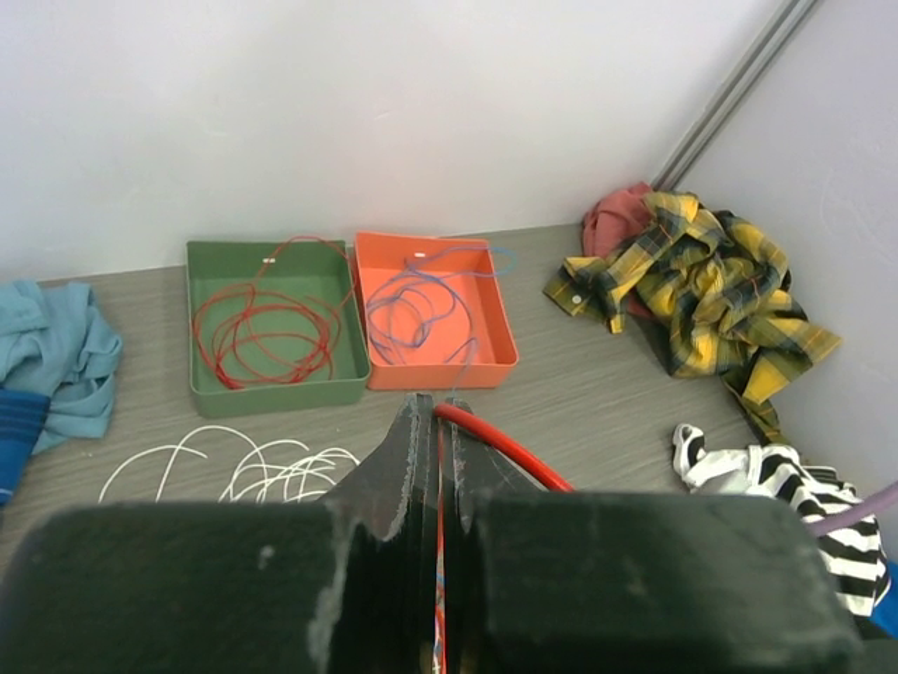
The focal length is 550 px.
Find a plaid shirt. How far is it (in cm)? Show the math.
Position in the image: (709, 274)
Opposite edges: (668, 360), (753, 226)
Apparent size = √((753 - 668)² + (360 - 226)²) = 159 px
Physical size ≈ 21.3 cm
Depth = focal length × physical size / apparent size = 550 × 21.3 / 159 = 73.7 cm
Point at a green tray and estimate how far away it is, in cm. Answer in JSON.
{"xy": [306, 270], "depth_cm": 71.3}
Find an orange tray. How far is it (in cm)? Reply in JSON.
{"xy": [382, 253], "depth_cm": 73.9}
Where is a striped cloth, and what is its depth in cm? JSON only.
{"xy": [772, 471], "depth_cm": 65.7}
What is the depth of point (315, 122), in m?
0.59
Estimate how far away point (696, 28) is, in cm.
67.8
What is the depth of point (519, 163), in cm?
76.4
